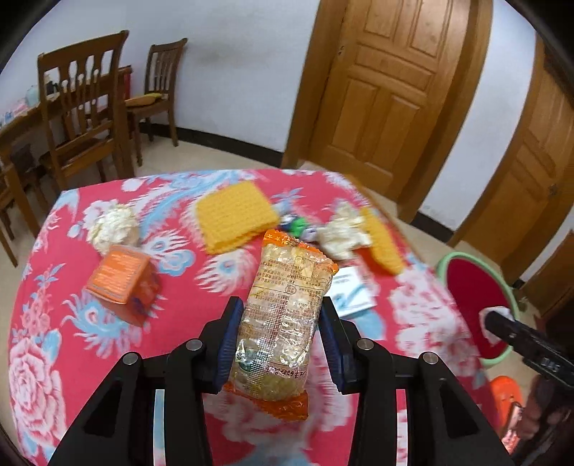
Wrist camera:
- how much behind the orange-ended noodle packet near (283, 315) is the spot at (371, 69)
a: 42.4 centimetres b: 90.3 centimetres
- b: 90.3 centimetres
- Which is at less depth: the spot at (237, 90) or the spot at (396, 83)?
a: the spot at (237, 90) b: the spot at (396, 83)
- b: the spot at (396, 83)
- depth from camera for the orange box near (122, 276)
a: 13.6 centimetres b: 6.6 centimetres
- a: 13.6 centimetres
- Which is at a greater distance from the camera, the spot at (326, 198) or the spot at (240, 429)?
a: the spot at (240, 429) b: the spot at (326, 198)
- b: the spot at (326, 198)
